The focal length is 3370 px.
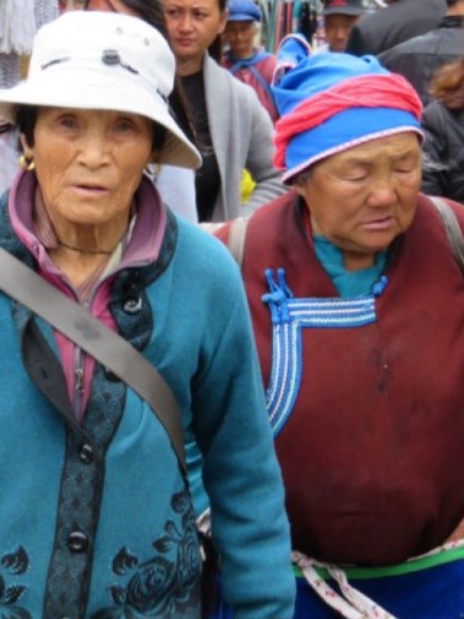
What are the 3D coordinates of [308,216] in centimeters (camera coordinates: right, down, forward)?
(14, -17, 617)

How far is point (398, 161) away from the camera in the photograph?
5.97 meters

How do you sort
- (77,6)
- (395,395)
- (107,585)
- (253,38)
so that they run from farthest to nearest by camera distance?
(77,6), (253,38), (395,395), (107,585)

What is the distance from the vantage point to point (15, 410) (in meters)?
4.79

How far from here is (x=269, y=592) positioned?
5212 millimetres

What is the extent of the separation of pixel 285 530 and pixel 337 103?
976 mm

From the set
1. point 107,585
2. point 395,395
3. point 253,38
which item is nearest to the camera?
point 107,585

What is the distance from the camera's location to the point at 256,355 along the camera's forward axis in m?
5.37

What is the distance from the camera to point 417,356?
5977 mm

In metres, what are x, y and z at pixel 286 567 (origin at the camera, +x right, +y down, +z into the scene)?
(0.09, 0.40, 5.26)

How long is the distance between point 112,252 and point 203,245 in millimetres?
181

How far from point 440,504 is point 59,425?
133cm

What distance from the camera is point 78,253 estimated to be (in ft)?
16.6

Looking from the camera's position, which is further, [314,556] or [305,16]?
[305,16]

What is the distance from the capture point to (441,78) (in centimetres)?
811

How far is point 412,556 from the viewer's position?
605 cm

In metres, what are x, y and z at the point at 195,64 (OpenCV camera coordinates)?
(-0.11, -0.72, 9.94)

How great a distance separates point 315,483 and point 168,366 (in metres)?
0.96

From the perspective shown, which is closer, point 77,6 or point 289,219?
point 289,219

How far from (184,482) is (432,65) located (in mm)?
5069

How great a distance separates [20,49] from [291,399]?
12.2 m

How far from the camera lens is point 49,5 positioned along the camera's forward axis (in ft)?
61.6
